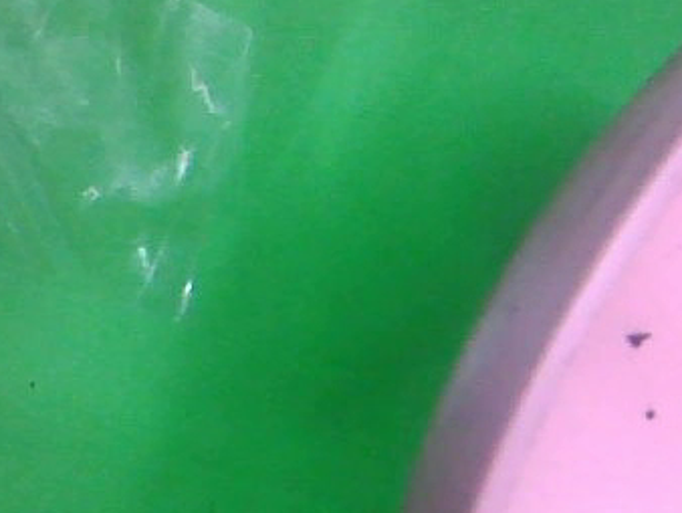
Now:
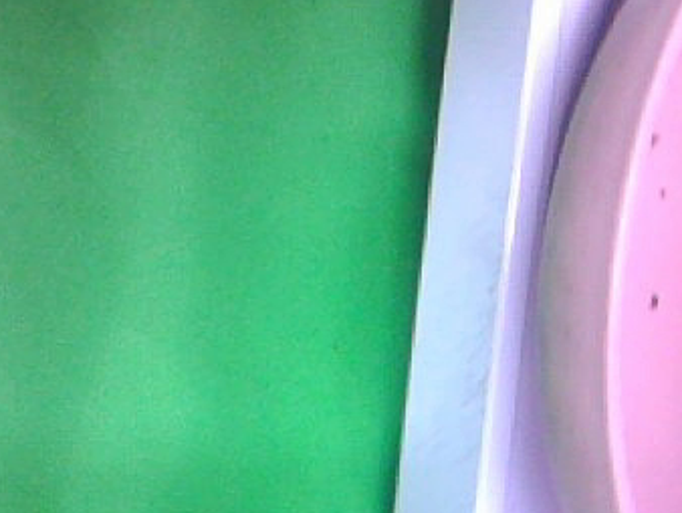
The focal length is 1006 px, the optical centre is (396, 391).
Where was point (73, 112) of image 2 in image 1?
out of view
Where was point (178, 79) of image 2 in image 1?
out of view
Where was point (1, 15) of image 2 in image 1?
out of view
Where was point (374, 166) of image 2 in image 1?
out of view
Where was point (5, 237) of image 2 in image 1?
out of view
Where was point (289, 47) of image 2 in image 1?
out of view
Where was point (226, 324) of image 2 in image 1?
out of view
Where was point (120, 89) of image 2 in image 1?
out of view
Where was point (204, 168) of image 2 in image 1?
out of view
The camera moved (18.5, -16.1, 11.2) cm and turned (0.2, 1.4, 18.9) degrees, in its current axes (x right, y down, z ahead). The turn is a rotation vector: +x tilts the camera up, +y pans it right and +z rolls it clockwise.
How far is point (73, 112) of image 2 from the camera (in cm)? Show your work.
Same point in image 1: out of view, so can't triangulate
Estimated depth ≈ 19.5 cm
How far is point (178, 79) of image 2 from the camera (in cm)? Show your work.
Same point in image 1: out of view, so can't triangulate
Estimated depth ≈ 20.6 cm
